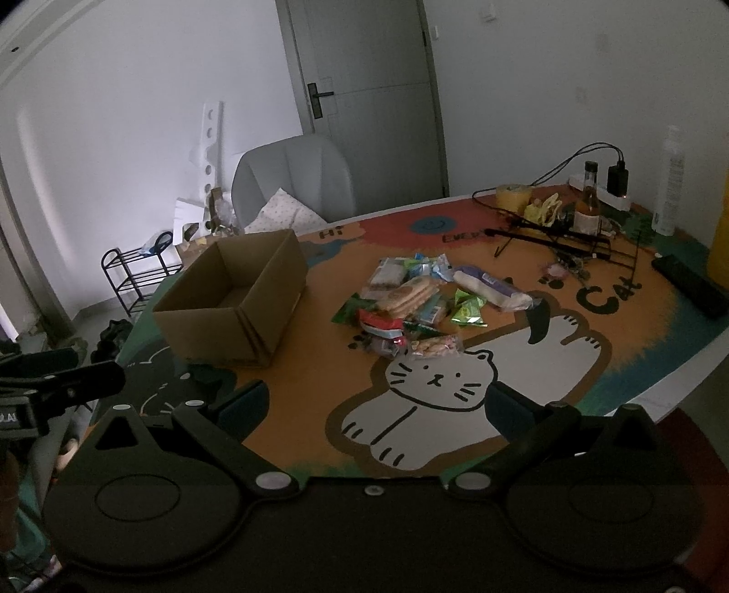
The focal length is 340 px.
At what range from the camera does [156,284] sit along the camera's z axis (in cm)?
214.6

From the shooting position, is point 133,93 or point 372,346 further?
point 133,93

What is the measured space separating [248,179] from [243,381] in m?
1.02

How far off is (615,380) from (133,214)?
258.4cm

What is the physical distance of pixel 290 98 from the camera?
174.0cm

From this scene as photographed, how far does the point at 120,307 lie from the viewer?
2.15m

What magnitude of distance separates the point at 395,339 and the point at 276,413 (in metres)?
0.16

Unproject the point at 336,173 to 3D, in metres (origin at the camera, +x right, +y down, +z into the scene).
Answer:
(-0.139, -0.470, 1.192)

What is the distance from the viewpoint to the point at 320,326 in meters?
0.47

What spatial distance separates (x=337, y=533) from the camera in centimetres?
4.4

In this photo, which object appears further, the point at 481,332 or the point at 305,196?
the point at 305,196

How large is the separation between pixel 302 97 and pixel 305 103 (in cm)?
4.4

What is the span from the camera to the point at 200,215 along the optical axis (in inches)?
69.43

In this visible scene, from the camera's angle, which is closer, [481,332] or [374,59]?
[481,332]

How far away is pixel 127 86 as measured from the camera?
1.41 m

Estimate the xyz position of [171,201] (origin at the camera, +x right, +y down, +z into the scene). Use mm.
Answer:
(-1337, -656, 1895)

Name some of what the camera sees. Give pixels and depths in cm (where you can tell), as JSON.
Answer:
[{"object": "table", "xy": [675, 365]}, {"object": "printed mat", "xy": [319, 365], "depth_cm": 40.3}, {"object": "small cracker bag", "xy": [435, 347], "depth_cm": 37.7}, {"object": "small brown bottle", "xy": [588, 201], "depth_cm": 50.1}, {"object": "biscuit pack", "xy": [408, 294], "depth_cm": 41.0}]

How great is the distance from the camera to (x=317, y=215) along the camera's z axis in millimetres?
1239
